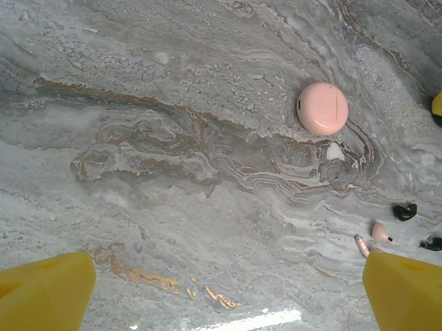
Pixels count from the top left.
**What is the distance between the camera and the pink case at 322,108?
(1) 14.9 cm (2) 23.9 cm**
2

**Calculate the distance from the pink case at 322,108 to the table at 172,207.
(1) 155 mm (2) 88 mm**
1

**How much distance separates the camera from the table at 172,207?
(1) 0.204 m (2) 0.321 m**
1

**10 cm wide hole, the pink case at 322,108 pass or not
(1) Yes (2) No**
1

